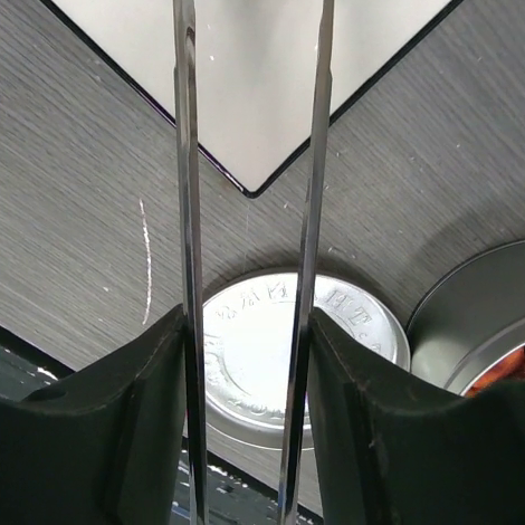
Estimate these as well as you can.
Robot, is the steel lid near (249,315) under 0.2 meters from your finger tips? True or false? True
